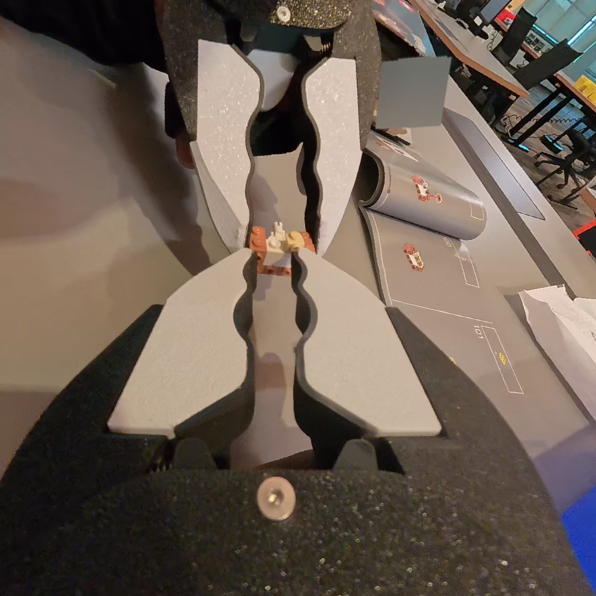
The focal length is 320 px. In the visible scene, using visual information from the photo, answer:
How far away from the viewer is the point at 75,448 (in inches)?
2.31

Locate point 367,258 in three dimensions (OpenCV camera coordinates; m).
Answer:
(0.055, -0.035, 0.264)

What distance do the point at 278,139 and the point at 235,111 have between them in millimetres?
54

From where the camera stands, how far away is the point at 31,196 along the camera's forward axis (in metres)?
0.156

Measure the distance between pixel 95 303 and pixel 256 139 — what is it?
12.2 cm

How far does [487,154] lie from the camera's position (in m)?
0.558

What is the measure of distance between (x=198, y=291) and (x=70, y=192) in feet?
0.429

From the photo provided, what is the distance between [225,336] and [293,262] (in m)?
0.047

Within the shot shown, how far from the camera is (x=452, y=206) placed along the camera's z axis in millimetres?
302

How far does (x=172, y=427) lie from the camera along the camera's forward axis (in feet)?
0.208

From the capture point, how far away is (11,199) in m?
0.150

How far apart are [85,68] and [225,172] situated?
189 millimetres

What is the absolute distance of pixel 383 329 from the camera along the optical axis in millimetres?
90

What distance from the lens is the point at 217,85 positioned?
126 mm

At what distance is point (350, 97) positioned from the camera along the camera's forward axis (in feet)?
0.478

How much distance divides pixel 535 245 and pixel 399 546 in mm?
509

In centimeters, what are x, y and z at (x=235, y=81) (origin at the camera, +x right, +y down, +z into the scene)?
(-2.7, -9.3, 12.8)

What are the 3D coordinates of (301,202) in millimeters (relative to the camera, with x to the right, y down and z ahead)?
(2, -80, 260)
